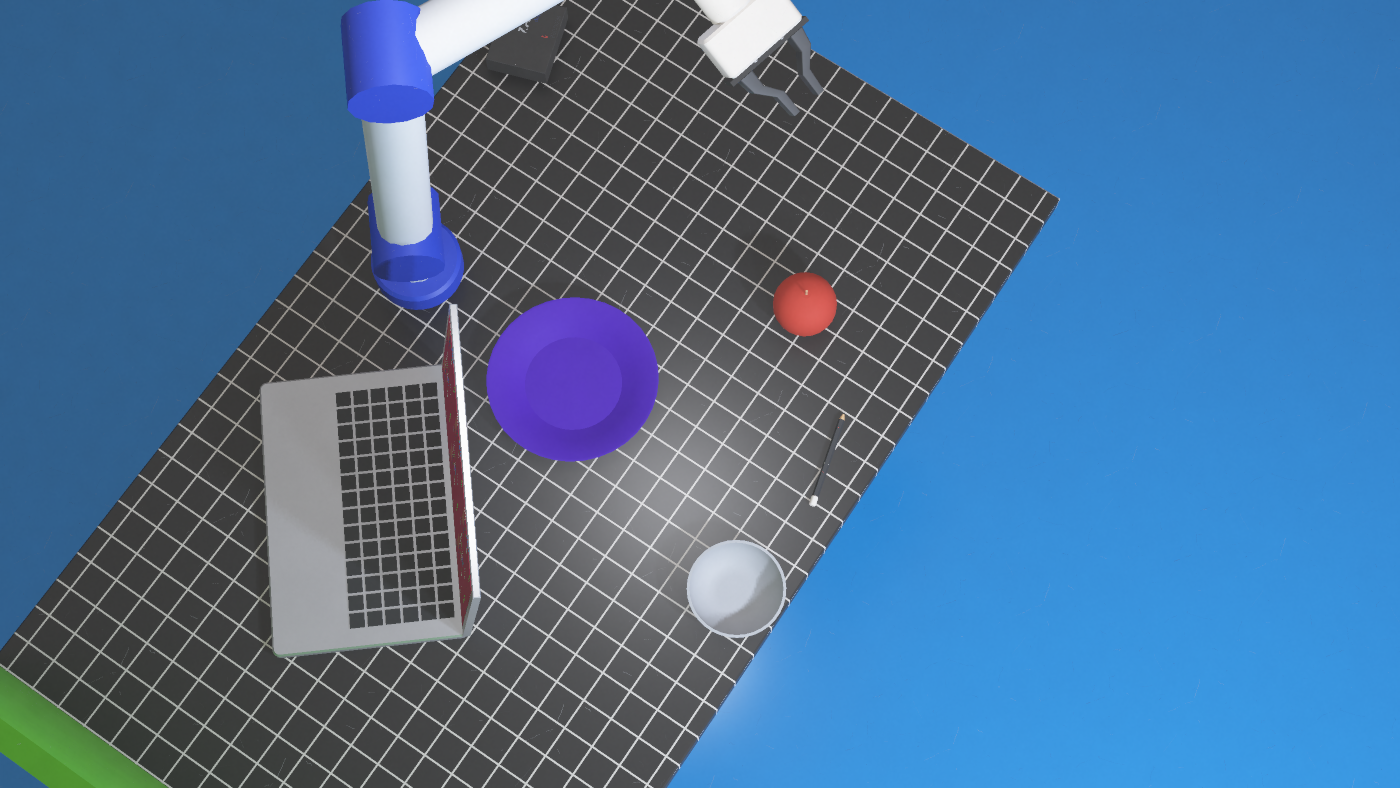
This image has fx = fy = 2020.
> distance from camera to the pencil near [827, 461]?
about 2.20 meters
> Give an estimate of the distance between the bowl near [736, 588] and the surface at [478, 597].
about 0.32 meters
> What's the z-distance of the bowl near [736, 588] from the camera?
about 2.16 meters
> What depth does the camera see the plate near [572, 379] at?
about 2.23 meters
> Can you tell if the surface at [478, 597] is closer to the camera than the surface at [822, 251]?
yes
